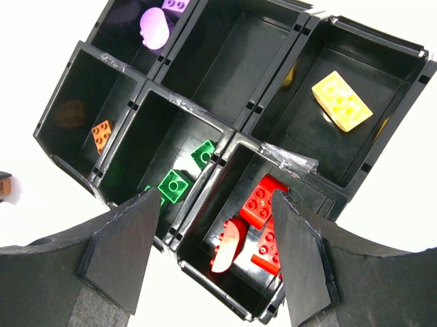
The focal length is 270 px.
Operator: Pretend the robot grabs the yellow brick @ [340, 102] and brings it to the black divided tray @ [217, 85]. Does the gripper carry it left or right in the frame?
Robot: left
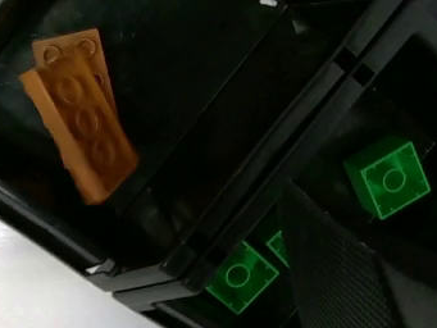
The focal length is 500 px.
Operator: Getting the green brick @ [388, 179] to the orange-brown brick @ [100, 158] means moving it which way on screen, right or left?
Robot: left
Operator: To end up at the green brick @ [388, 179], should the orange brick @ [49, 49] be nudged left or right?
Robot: right
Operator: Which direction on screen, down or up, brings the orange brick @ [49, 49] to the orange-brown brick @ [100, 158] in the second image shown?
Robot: down
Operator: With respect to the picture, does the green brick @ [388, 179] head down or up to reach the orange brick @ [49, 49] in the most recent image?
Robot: up
